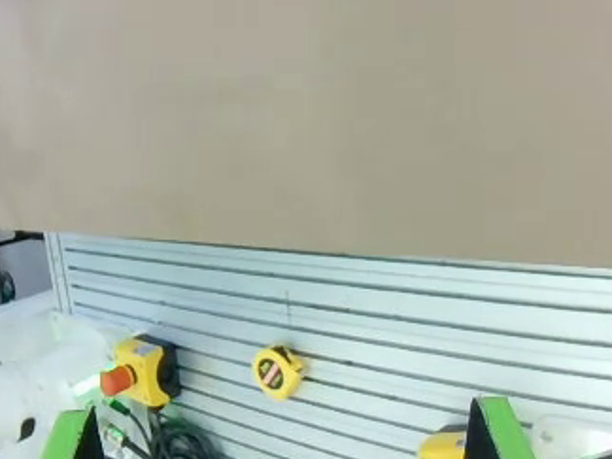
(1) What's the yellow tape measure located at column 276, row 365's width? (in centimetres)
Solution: 6.1
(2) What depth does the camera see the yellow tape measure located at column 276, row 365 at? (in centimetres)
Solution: 77.4
